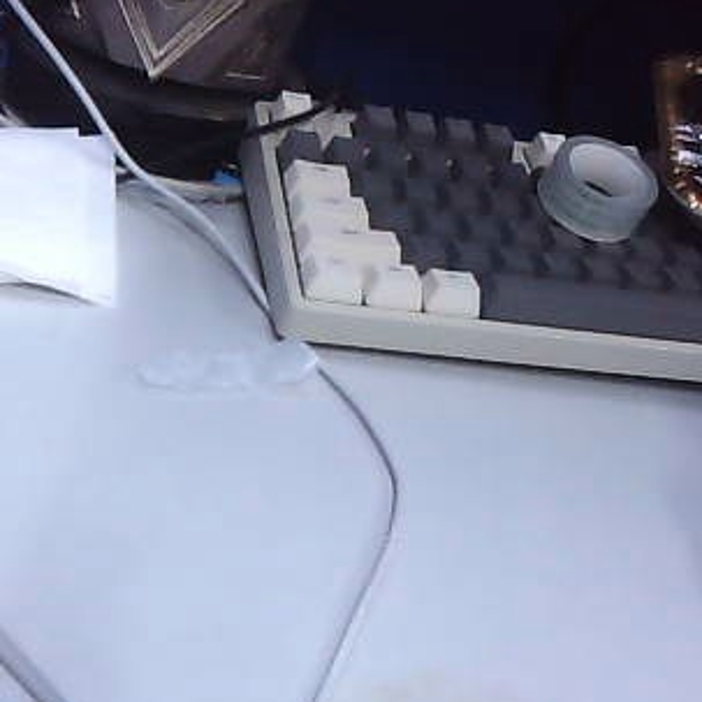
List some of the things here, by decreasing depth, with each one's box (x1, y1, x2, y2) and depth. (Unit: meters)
clear tape roll: [538, 137, 658, 243]; 0.461 m
clear plastic piece: [139, 341, 317, 392]; 0.389 m

